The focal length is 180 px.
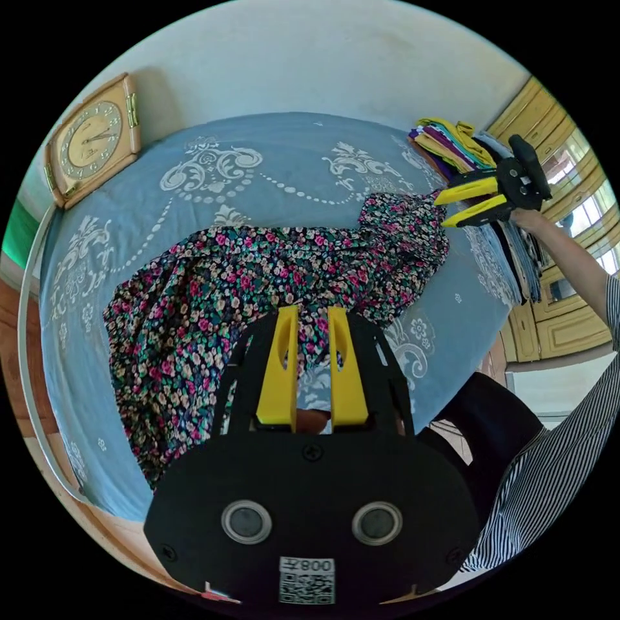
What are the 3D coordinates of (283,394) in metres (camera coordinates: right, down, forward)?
(-0.012, 0.033, 0.070)

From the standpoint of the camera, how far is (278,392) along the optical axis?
0.070 metres

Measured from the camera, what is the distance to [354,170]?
13.98 inches

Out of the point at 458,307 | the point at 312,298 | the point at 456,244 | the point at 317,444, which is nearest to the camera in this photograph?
the point at 317,444

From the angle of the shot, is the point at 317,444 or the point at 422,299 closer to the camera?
the point at 317,444

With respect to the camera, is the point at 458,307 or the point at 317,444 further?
the point at 458,307

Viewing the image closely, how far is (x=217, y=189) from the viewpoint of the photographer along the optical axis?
0.868 feet

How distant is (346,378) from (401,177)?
0.588 meters

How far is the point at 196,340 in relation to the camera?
0.664ft

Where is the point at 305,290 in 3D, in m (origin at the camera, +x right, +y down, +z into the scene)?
(-0.011, -0.036, 0.254)

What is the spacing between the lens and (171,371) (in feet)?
0.586

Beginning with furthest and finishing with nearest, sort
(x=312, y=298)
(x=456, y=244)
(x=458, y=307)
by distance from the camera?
(x=456, y=244) > (x=458, y=307) > (x=312, y=298)

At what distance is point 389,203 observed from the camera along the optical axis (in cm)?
30.5

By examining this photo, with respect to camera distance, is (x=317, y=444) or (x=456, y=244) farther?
(x=456, y=244)

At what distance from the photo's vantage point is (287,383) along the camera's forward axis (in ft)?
0.241

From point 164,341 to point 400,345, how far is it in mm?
340

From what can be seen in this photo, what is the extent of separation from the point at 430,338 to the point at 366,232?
217 mm

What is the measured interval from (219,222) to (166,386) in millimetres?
257

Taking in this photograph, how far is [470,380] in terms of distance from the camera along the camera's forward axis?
0.295 meters

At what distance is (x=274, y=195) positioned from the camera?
28.6 centimetres

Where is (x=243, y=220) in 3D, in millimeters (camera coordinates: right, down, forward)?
(-116, -156, 261)

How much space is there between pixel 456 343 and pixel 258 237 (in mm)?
407

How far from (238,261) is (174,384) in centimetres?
18.8
